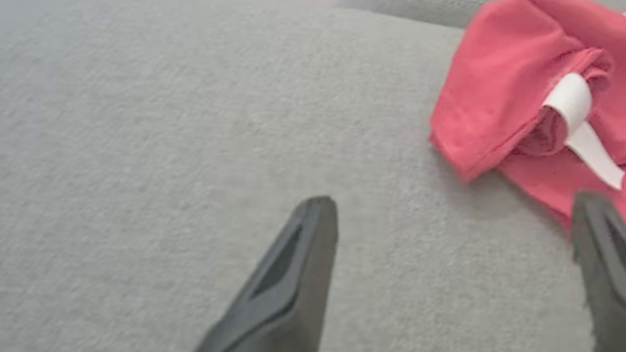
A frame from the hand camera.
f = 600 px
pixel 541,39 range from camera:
27cm
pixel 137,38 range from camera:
36cm
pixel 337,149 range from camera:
28cm
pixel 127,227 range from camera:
24cm
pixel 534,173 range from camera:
26cm
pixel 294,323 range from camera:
8cm
